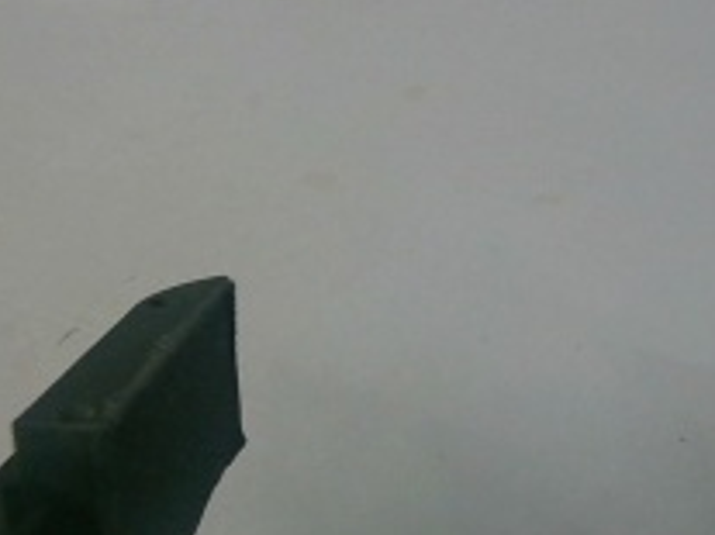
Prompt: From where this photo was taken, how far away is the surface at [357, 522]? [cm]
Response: 13.0 cm.

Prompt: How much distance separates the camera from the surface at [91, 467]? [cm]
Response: 6.6 cm.

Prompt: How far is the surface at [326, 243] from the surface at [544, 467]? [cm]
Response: 7.6 cm.

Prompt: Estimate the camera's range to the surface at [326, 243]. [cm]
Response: 17.9 cm.

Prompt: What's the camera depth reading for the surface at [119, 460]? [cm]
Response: 6.8 cm.

